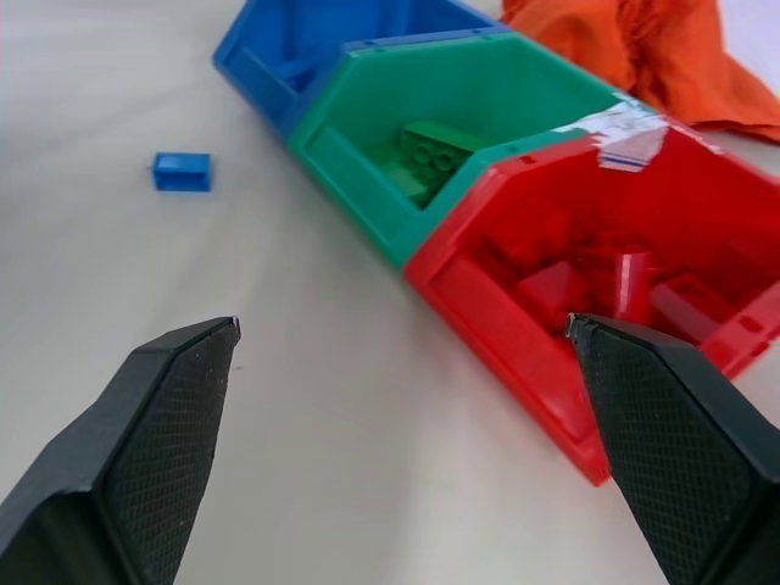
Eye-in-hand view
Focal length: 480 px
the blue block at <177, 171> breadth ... 21 mm
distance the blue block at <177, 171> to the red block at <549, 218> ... 207 mm
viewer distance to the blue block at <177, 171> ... 276 mm
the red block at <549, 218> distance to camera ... 230 mm
